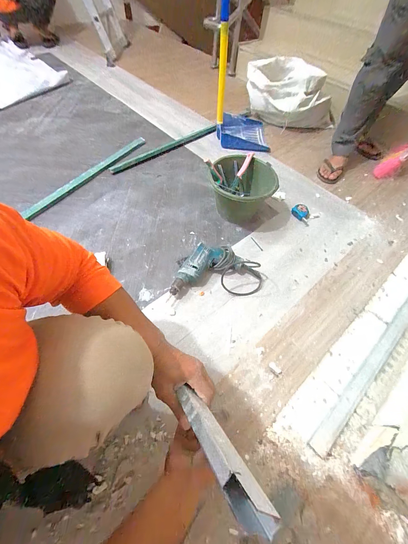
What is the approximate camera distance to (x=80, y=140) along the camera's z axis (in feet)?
3.99

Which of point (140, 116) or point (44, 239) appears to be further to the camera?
point (140, 116)

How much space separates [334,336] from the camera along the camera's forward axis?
0.69 metres

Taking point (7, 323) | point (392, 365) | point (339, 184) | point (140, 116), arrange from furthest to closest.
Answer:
point (140, 116)
point (339, 184)
point (392, 365)
point (7, 323)

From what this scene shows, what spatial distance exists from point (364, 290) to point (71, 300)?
2.835 feet

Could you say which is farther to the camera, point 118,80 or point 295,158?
point 118,80

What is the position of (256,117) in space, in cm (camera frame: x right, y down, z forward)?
(29.1, -86.3, 130.2)

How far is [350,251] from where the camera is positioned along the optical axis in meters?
0.87

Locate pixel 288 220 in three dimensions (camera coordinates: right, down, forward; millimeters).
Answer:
(344, -208, 943)

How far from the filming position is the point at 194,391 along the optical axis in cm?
37.3

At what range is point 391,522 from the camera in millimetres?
484

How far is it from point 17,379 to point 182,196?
91.2 centimetres

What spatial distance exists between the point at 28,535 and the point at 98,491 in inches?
5.02

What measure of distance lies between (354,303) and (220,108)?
116.9 cm

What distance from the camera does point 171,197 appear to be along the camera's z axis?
1.01m

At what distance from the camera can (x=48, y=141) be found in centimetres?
118.6

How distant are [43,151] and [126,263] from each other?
0.86 meters

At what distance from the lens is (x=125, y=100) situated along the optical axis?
4.888 feet

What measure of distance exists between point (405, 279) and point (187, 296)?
765mm

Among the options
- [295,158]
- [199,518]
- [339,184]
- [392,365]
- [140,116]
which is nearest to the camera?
[199,518]

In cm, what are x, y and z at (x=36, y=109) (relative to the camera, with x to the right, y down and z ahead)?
(-97.2, -94.2, 134.9)

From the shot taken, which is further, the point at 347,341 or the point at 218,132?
the point at 218,132

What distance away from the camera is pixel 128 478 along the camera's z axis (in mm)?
503
